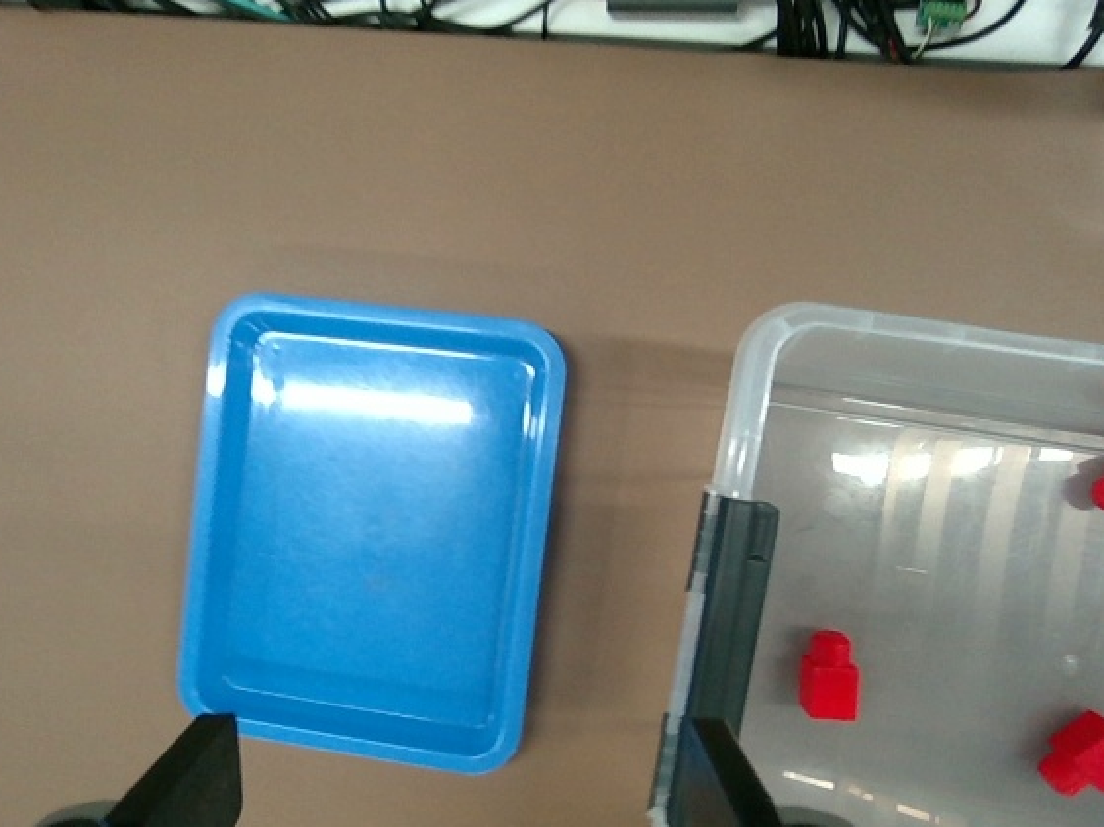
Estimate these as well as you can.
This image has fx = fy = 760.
Viewing this photo on a small screen that starts at the top and scrolls down, which of the lid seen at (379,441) or the red block seen at (828,673) comes into view last?
the red block
Sweeping your gaze up the frame from its lower edge, which would you notice first, the red block seen at (828,673) or the lid?
the red block
Would someone who claims the lid lies left of the image centre be mistaken?
no
If the image is given a quarter turn counterclockwise, would the red block seen at (828,673) end up below or above the lid?
above
Would a computed width ratio of the lid over the red block seen at (828,673) below one be a mistake?
yes
